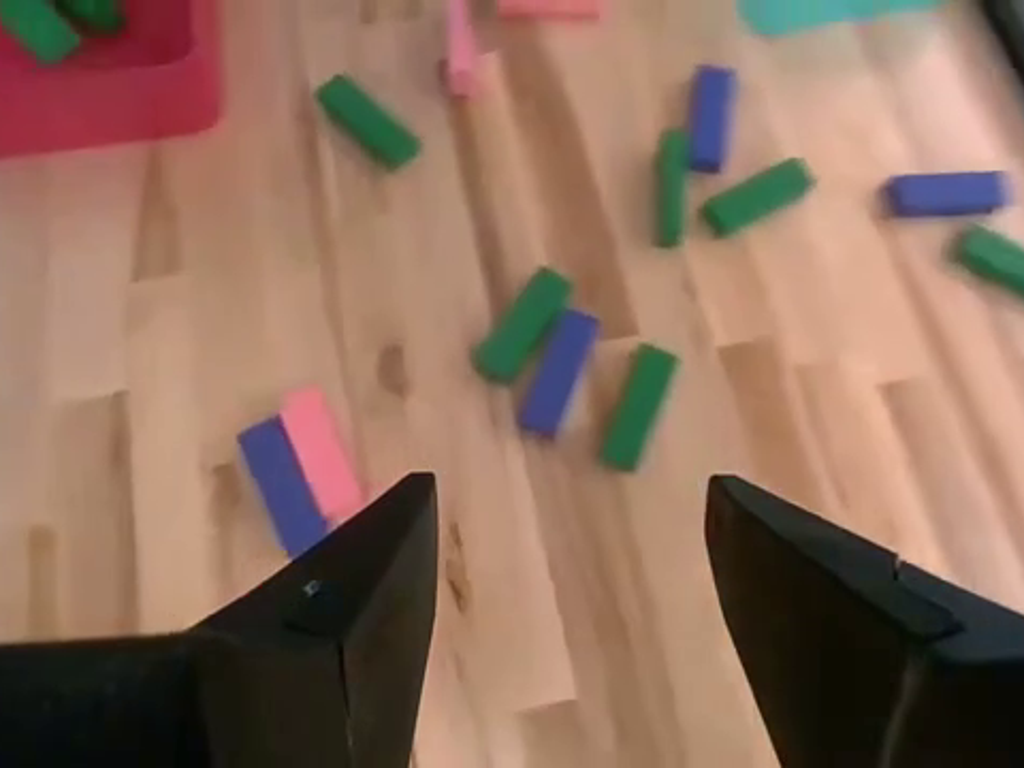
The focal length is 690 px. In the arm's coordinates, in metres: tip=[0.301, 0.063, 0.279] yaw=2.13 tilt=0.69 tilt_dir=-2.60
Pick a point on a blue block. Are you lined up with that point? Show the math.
Blue block: pixel (579, 327)
Where the gripper would land, going straight down: (541, 586)
Gap right in the image ≈ 0.023 m
Gap up in the image ≈ 0.148 m
Image right, in the arm's axes = (cos(yaw), sin(yaw)) = (cos(2.13), sin(2.13)) = (-0.531, 0.848)
Image up, in the arm's axes = (-sin(yaw), cos(yaw)) = (-0.848, -0.531)
Move = gap right × image right + gap up × image up = 0.023 × (-0.531, 0.848) + 0.148 × (-0.848, -0.531) = (-0.138, -0.059) m
Target = tip + move = (0.301, 0.063) + (-0.138, -0.059) = (0.163, 0.004) m
Distance to move = √((-0.138)² + (-0.059)²) = 0.150 m
Lined up (within 0.02 m)? 0.150 ≥ 0.02, so no
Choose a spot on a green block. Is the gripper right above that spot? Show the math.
Green block: pixel (359, 116)
Where the gripper would land, going straight down: (541, 586)
Gap right in the image ≈ -0.119 m
Gap up in the image ≈ 0.300 m
Image right, in the arm's axes = (cos(yaw), sin(yaw)) = (cos(2.13), sin(2.13)) = (-0.531, 0.848)
Image up, in the arm's axes = (-sin(yaw), cos(yaw)) = (-0.848, -0.531)
Move = gap right × image right + gap up × image up = -0.119 × (-0.531, 0.848) + 0.300 × (-0.848, -0.531) = (-0.191, -0.260) m
Target = tip + move = (0.301, 0.063) + (-0.191, -0.260) = (0.110, -0.197) m
Distance to move = √((-0.191)² + (-0.260)²) = 0.323 m
Lined up (within 0.02 m)? 0.323 ≥ 0.02, so no
